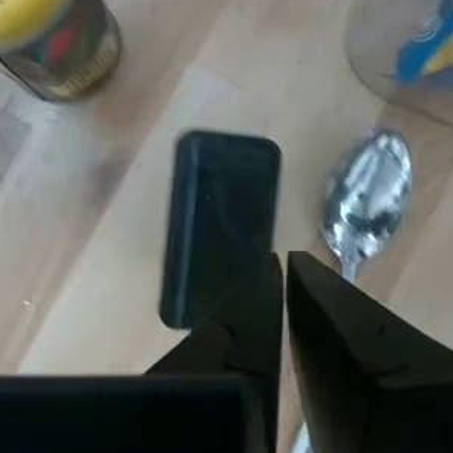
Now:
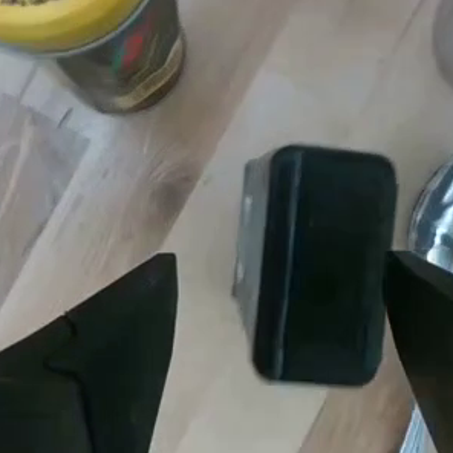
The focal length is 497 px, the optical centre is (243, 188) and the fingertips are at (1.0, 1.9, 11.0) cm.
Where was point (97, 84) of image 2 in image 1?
[32, 76]
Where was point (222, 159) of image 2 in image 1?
[154, 145]
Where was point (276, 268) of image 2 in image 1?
[176, 244]
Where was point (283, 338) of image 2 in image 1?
[184, 297]
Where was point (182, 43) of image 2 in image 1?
[117, 40]
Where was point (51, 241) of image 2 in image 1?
out of view
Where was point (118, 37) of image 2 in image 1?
[43, 38]
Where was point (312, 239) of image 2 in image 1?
[209, 214]
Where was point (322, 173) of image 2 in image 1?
[216, 159]
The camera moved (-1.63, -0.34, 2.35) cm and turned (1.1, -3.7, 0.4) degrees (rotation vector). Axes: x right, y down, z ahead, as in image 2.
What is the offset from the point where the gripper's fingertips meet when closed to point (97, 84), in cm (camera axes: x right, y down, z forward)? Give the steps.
Match in image 1: (32, 76)
Lens distortion: small
With the camera's turn undone = (32, 76) rotated by (-1.1, 3.7, -0.4) degrees = (69, 90)
Parallax in x = 69 - 97 = -28 px
Pixels from centre = 69 - 243 = -174 px
Depth = (focal length * move right - pixels from centre * move ahead) / parallax = (497 * (-1.63) - (-174) * 2.35) / (-28) = (-810.11 - (-408.9)) / (-28) = -401.21 / (-28) = 14.3 cm
Right of the camera = (x - centre x) * depth / focal length = (97 - 243) * 14.3 / 497 = -4.2 cm
Down from the camera = (y - centre y) * depth / focal length = (84 - 188) * 14.3 / 497 = -3.0 cm
From the fingertips = (right, down, depth) - fingertips = (-4.2, -3.0, 14.3) - (1.0, 1.9, 11.0) = (-5.2, -4.9, 3.3) cm
Would the fingertips close on that exact spot? no
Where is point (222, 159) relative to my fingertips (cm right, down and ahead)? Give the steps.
Match in image 1: (154, 145)
Lens distortion: small
With the camera's turn undone = (154, 145) rotated by (-1.1, 3.7, -0.4) degrees = (187, 155)
Parallax in x = 187 - 222 = -35 px
Pixels from centre = 187 - 243 = -56 px
Depth = (focal length * move right - pixels from centre * move ahead) / parallax = (497 * (-1.63) - (-56) * 2.35) / (-35) = (-810.11 - (-131.6)) / (-35) = -678.51 / (-35) = 19.4 cm
Right of the camera = (x - centre x) * depth / focal length = (222 - 243) * 19.4 / 497 = -0.8 cm
Down from the camera = (y - centre y) * depth / focal length = (159 - 188) * 19.4 / 497 = -1.1 cm
From the fingertips = (right, down, depth) - fingertips = (-0.8, -1.1, 19.4) - (1.0, 1.9, 11.0) = (-1.8, -3.0, 8.4) cm
Would the fingertips close on that exact spot? no
